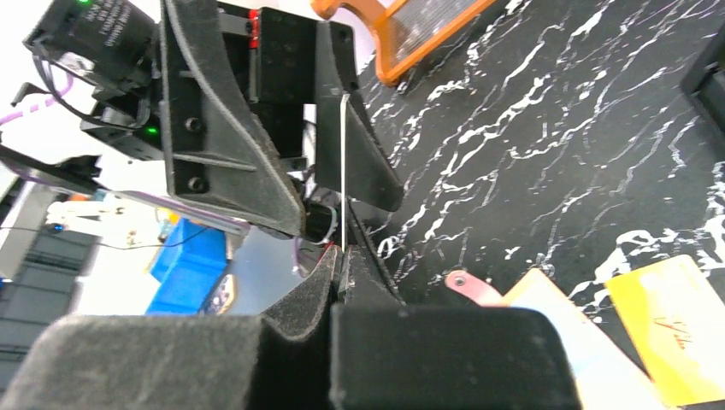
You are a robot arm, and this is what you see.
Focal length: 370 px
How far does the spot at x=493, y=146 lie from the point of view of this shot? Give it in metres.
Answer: 0.409 metres
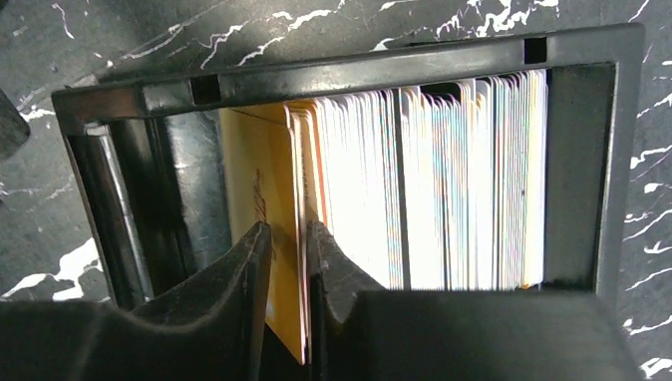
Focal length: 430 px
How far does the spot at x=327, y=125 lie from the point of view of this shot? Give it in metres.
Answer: 0.136 metres
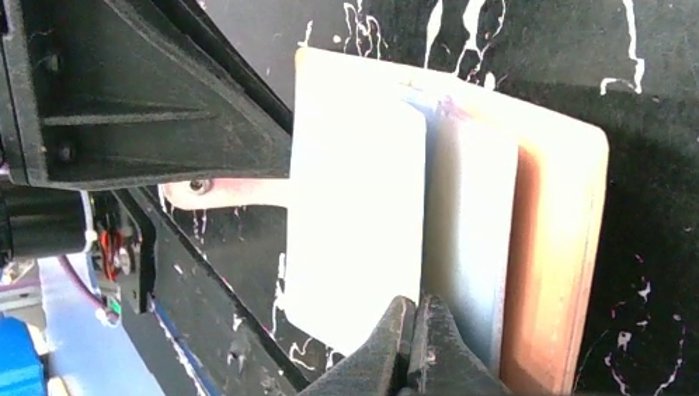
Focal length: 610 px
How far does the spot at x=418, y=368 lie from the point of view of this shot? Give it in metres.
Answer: 0.092 metres
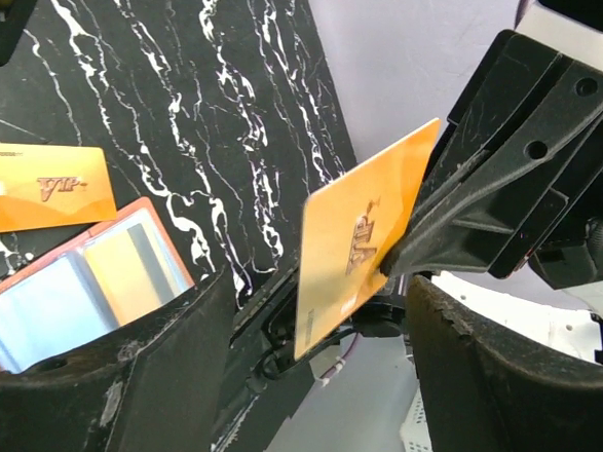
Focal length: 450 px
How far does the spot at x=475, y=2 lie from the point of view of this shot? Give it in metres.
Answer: 0.569 metres
